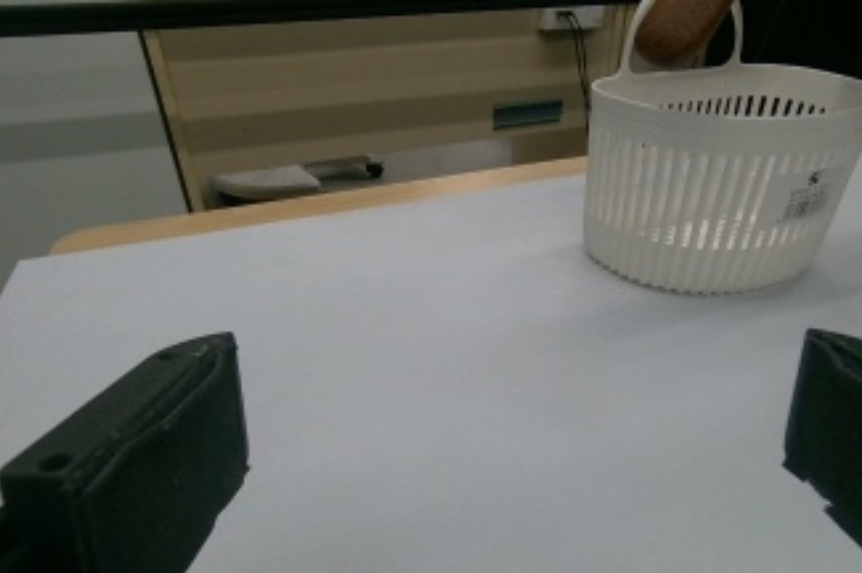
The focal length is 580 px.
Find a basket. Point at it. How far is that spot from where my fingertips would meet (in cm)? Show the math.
Where the fingertips would meet: pixel (503, 356), depth: about 11.4 cm
Basket: pixel (728, 141), depth: about 27.3 cm
Forward = object depth - fingertip depth = 27.3 - 11.4 = 15.9 cm
Right of the fingertips: about 12.1 cm
Down from the fingertips: about -9.2 cm
Total distance = sqrt(forward^2 + right^2 + down^2) = sqrt(15.9^2 + 12.1^2 + (-9.2)^2) = 22.0 cm
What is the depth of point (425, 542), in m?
0.195
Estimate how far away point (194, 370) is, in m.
0.078
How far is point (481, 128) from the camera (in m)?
1.563
